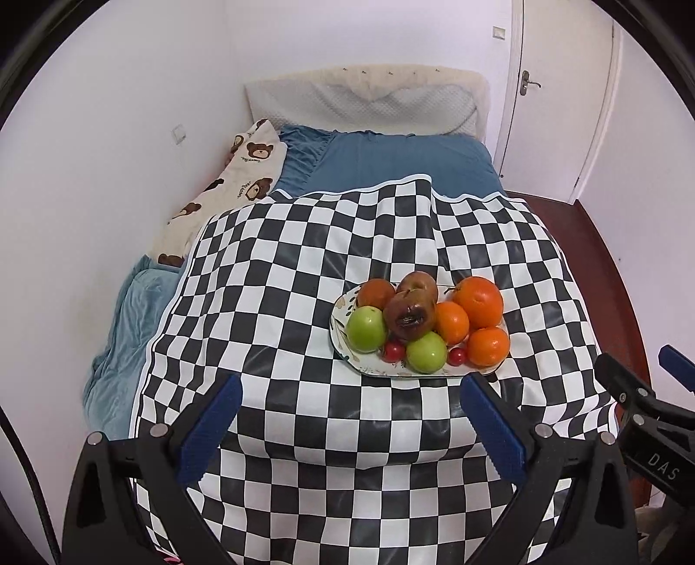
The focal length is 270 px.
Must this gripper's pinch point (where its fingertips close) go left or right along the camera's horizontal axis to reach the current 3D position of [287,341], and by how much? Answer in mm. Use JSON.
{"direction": "left", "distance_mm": 81}

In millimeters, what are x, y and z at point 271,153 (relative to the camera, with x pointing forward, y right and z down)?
(1232, -413, -749)

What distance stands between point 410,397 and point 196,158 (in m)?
1.367

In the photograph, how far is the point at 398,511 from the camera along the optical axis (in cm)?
25.7

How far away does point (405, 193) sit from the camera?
44.6cm

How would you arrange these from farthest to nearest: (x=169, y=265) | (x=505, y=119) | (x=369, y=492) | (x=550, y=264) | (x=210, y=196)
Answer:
(x=505, y=119) → (x=210, y=196) → (x=169, y=265) → (x=550, y=264) → (x=369, y=492)

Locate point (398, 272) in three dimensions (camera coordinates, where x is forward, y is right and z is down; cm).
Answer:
(41.5, 7.6, -3.5)

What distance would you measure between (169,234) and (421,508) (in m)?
1.156

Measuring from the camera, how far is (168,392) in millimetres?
336

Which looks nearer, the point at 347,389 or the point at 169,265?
the point at 347,389

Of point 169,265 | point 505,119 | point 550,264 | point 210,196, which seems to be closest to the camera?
point 550,264

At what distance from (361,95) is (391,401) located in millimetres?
1603

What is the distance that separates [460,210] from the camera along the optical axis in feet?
1.568

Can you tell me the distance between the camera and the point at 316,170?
1204 mm

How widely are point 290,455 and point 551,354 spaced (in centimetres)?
39.0

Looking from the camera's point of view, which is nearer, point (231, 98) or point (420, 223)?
point (420, 223)

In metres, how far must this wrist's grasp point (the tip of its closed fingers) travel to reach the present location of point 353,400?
0.196

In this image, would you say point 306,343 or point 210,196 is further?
point 210,196

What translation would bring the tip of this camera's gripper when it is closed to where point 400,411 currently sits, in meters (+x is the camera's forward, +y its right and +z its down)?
(0.165, 0.061, 0.105)

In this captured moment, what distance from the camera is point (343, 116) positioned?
137.0cm

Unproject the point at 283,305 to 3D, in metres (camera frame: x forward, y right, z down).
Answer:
(0.361, -0.091, 0.015)

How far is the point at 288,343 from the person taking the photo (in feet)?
1.115

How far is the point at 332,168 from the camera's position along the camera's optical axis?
3.921 ft

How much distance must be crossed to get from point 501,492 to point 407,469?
0.146 meters

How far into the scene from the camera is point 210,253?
0.468 m

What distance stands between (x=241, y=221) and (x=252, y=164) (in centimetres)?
93.8

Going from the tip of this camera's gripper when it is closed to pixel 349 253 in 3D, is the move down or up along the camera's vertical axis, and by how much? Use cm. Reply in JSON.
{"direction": "up", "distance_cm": 9.9}
